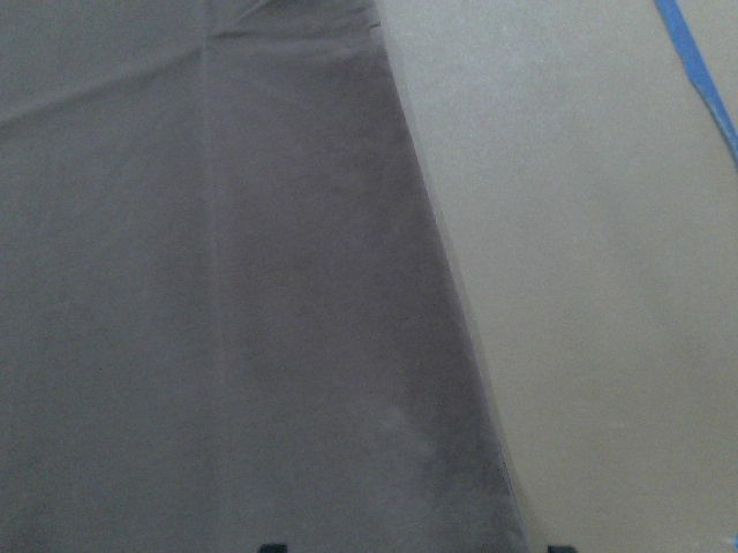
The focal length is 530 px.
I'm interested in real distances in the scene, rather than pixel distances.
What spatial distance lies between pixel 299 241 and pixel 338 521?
0.142 metres

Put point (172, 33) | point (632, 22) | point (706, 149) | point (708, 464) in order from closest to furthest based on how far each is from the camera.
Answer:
point (708, 464) → point (706, 149) → point (632, 22) → point (172, 33)

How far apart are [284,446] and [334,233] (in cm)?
11.2

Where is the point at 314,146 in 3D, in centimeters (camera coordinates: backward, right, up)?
(-29.9, -3.2, 7.2)

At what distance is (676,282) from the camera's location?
0.244 metres

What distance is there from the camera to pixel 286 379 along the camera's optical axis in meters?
0.274

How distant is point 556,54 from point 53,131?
0.311 m

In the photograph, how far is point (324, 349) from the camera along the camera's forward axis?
0.895 ft

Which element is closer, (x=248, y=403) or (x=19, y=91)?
(x=248, y=403)

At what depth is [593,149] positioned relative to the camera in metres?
0.266

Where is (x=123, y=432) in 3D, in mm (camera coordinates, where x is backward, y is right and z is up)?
(-288, -133, -86)

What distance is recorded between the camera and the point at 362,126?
11.65 inches

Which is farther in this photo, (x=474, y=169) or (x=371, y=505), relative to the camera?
(x=474, y=169)

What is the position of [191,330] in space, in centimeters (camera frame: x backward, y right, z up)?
(-29.2, -9.8, -3.0)

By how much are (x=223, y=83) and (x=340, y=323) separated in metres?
0.166

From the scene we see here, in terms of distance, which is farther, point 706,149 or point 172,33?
point 172,33

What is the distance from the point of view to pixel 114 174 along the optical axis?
326mm

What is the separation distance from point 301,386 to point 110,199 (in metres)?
0.168

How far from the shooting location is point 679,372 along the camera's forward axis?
23.6cm

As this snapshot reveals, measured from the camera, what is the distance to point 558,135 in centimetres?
27.2

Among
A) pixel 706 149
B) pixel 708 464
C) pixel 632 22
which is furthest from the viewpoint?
pixel 632 22

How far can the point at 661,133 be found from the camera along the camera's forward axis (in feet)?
0.854

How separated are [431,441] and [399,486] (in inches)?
1.03
